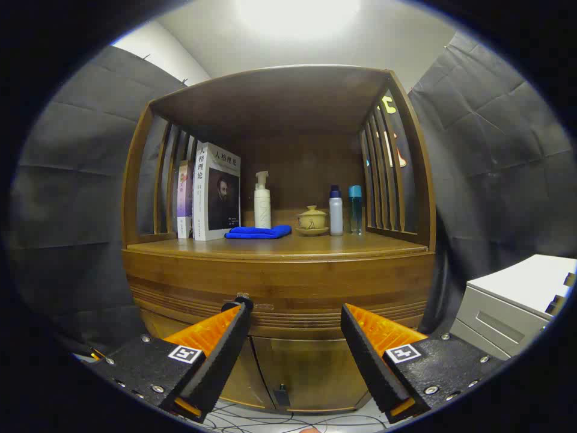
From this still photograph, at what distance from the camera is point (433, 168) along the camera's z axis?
0.869 m

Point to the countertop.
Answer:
(325, 244)

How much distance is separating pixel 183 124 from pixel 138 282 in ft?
1.580

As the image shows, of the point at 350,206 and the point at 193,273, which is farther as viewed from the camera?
the point at 350,206

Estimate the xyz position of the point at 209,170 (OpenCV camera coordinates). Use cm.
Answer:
(-19.2, -12.9, 44.2)

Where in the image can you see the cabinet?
(280, 367)

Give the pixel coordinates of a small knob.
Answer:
(243, 299)

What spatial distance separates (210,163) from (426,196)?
0.461 meters

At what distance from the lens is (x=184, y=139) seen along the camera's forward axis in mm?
494

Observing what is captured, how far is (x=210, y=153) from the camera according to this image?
1.458 feet

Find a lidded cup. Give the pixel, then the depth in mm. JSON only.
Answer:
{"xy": [312, 220], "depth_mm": 485}

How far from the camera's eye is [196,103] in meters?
0.363

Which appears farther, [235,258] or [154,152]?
[154,152]

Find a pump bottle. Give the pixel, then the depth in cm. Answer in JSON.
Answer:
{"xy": [262, 201], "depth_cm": 52.8}

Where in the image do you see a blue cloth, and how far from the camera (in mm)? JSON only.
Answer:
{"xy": [258, 232], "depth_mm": 472}

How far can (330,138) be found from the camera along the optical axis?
60.9 cm

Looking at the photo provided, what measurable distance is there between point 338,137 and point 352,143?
0.177 ft

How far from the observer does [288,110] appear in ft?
1.487

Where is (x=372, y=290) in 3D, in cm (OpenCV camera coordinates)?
(11.5, 11.5, 23.6)

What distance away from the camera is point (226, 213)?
0.517m

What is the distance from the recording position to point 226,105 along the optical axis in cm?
40.0

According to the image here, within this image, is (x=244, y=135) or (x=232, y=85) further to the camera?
(x=244, y=135)

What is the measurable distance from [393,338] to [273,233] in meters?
0.398
